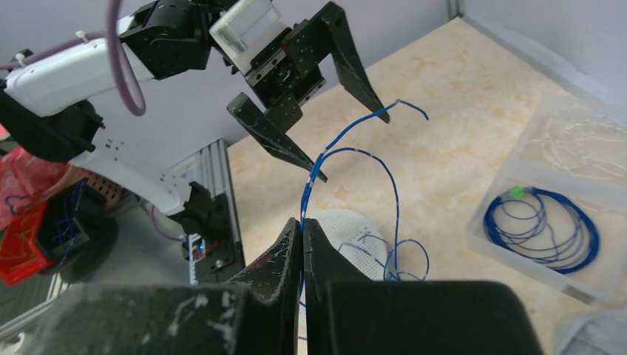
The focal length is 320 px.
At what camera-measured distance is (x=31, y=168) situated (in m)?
0.80

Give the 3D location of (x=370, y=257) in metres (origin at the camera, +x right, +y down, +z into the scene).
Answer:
(0.087, 0.119, 0.495)

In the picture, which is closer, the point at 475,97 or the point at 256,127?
the point at 256,127

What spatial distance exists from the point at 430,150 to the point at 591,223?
273 mm

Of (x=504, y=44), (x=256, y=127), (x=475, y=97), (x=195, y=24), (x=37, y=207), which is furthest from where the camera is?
(x=37, y=207)

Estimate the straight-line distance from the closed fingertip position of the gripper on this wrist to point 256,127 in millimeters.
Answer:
170

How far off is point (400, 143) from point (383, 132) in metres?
0.05

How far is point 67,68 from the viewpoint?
1.191 ft

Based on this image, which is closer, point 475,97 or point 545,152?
point 545,152

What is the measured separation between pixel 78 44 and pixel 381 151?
530mm

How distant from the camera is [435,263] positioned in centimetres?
51.4

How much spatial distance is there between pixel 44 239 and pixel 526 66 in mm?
1156

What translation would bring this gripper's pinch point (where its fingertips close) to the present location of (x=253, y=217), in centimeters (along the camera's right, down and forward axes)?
(-13.3, 6.6, 57.7)

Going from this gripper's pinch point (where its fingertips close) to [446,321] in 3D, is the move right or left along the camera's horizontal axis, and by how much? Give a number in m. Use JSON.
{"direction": "right", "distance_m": 0.017}

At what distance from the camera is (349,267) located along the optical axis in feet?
0.29

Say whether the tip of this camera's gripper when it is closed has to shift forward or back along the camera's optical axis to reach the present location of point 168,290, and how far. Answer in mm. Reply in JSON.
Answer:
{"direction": "back", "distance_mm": 116}

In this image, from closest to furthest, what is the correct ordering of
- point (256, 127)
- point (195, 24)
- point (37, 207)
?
point (256, 127) → point (195, 24) → point (37, 207)

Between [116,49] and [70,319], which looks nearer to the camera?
[70,319]

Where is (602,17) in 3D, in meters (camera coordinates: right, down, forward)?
(0.453, -0.254, 0.497)

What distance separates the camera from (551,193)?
487 mm

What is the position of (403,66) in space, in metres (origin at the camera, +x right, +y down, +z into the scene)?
(0.222, -0.280, 0.791)

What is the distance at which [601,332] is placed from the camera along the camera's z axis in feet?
1.23

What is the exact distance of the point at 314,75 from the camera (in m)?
0.35

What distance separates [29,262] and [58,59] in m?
0.65

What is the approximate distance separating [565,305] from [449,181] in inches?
9.68

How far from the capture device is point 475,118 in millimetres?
630

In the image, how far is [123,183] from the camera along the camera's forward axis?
0.54 metres
